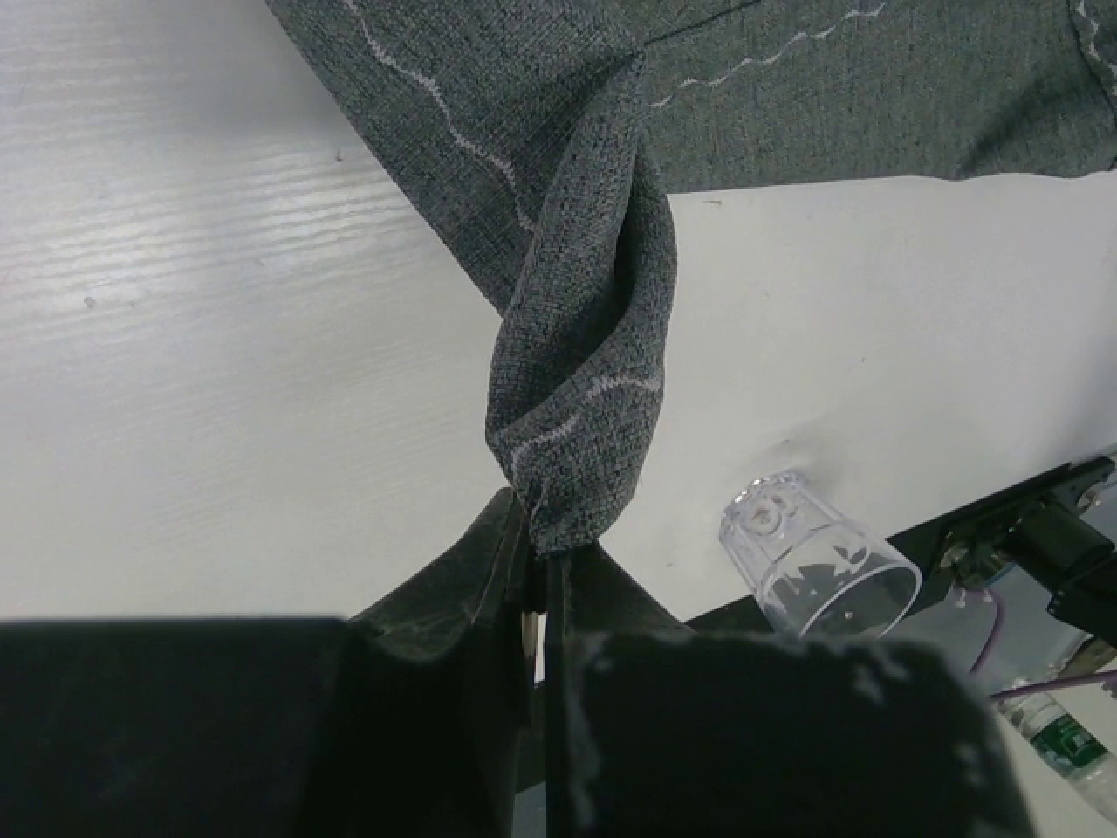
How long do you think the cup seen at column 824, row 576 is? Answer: 0.114 m.
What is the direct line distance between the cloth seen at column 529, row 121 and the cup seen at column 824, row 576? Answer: 0.295 m.
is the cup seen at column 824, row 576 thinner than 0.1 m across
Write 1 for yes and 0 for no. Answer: 1
